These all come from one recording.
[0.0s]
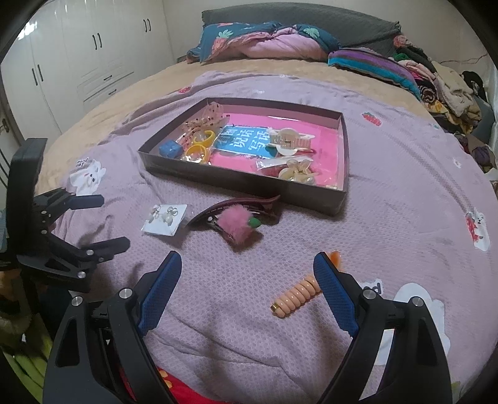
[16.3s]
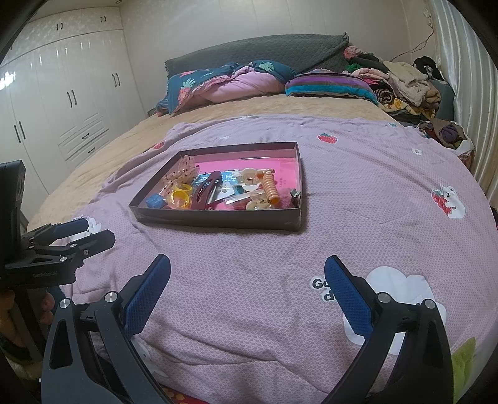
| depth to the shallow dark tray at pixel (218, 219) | 27.4 centimeters |
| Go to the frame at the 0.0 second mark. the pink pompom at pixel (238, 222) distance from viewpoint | 18.3 centimeters |
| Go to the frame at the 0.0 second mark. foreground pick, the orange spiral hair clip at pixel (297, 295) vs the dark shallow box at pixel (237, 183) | the orange spiral hair clip |
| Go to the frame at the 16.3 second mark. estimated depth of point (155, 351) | 16.4 centimeters |
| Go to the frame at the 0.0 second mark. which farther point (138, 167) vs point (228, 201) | point (138, 167) |
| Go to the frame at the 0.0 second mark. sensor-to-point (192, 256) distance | 19.1 centimeters |
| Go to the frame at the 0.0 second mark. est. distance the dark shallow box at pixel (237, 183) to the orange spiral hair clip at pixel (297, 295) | 14.3 centimeters |
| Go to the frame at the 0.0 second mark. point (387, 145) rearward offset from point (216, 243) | 9.1 centimeters |
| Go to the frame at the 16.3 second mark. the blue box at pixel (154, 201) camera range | 33.0 centimeters |
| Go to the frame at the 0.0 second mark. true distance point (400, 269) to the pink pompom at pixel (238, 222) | 18.7 centimeters |
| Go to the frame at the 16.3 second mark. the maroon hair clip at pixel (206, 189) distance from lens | 32.7 centimeters |
